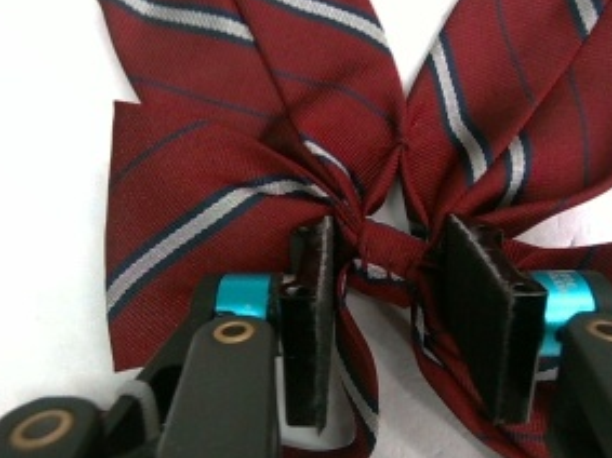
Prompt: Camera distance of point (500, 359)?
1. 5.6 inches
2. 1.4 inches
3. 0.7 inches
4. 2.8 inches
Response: 4

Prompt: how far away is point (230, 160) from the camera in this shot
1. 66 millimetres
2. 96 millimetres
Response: 2

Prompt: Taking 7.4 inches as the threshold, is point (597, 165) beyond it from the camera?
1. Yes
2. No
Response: 2

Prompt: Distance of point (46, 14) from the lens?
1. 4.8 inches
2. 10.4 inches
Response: 1

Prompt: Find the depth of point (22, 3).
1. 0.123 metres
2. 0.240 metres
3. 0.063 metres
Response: 1

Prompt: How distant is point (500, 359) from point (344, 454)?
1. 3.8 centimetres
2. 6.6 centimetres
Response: 1

